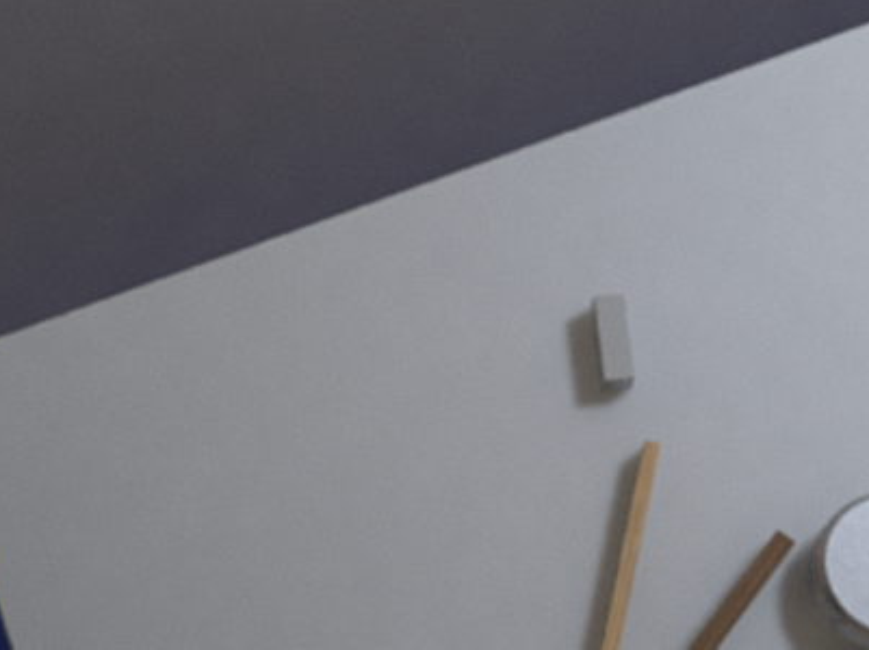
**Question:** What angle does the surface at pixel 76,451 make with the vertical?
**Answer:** About 90 deg.

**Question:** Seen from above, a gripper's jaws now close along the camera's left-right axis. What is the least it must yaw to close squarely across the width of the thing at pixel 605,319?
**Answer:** About 8 deg.

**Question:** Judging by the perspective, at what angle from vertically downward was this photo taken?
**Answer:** About 19 deg.

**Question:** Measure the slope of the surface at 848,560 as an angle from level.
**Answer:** About 0 deg.

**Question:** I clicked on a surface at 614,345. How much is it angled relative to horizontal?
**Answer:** About 0 deg.

